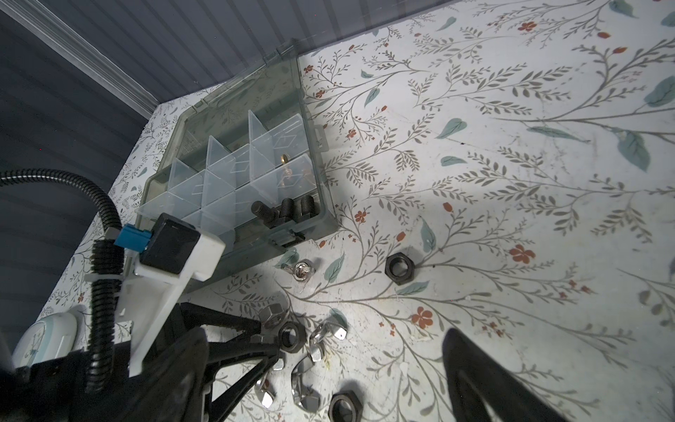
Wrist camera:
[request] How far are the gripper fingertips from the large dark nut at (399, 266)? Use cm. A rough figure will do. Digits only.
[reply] 14
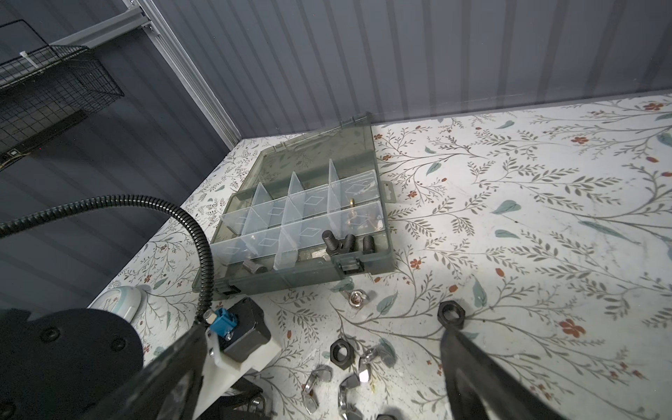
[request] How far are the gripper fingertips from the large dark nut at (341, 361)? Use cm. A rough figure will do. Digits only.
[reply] 18
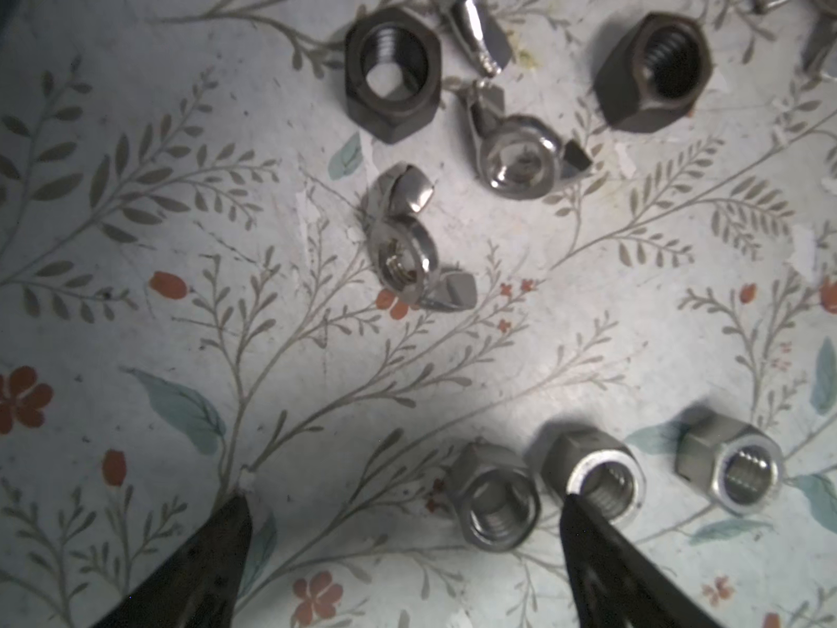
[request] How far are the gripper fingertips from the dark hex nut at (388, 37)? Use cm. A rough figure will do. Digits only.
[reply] 11
